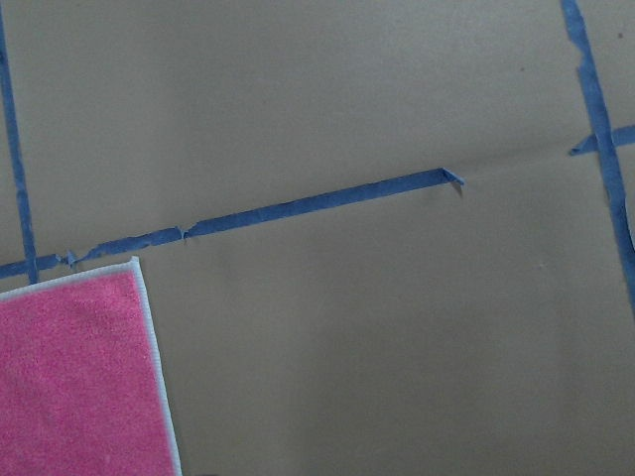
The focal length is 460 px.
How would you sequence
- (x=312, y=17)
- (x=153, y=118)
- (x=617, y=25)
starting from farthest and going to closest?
(x=153, y=118), (x=312, y=17), (x=617, y=25)

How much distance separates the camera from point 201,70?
0.325 m

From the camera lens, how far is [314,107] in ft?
1.002

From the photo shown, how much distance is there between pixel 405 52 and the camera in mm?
293

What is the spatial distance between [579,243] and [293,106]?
7.75 inches

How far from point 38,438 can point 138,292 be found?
13.8 cm

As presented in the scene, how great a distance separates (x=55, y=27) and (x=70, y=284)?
0.200 meters

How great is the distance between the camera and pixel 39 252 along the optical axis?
0.350 meters

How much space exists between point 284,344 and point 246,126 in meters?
0.150

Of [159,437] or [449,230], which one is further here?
[159,437]

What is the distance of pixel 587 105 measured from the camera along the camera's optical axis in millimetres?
268

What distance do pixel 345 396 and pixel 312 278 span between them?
0.078 metres

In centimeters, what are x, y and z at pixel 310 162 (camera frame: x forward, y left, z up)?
(30.4, 0.6, 4.9)

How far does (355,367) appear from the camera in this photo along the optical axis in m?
0.293

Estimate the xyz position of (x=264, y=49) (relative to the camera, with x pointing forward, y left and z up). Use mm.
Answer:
(315, 37, 129)

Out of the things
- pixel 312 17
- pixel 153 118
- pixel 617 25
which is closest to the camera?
pixel 617 25

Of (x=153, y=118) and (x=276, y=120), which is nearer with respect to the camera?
(x=276, y=120)

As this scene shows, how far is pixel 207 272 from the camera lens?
0.318m

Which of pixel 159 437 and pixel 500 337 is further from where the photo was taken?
pixel 159 437

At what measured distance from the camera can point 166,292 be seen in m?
0.325

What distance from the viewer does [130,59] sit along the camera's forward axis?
1.111ft

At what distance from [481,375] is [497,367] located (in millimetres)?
10

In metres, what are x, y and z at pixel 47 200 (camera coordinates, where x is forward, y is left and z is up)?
(0.350, 0.207, 0.027)
